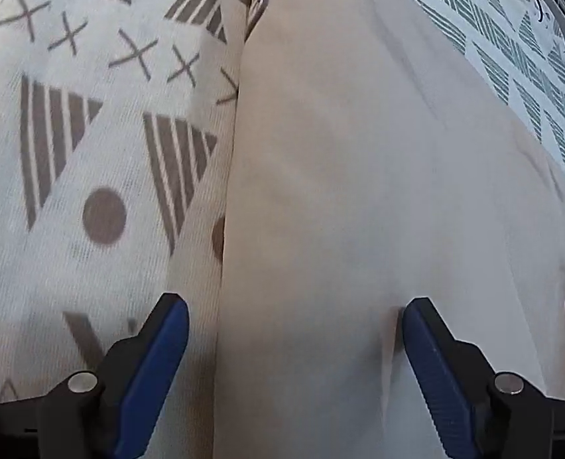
sensor-to-point (87,106) distance: 11.5 centimeters
farther from camera (point (52,404) vs point (439,393)): point (439,393)
point (105,201) depth estimate: 11.5 centimeters
point (38,58) depth from viewpoint: 10.6 centimeters
point (38,58)–point (52,404) distance: 10.3 centimeters
point (79,353) distance to camera: 10.1 centimeters
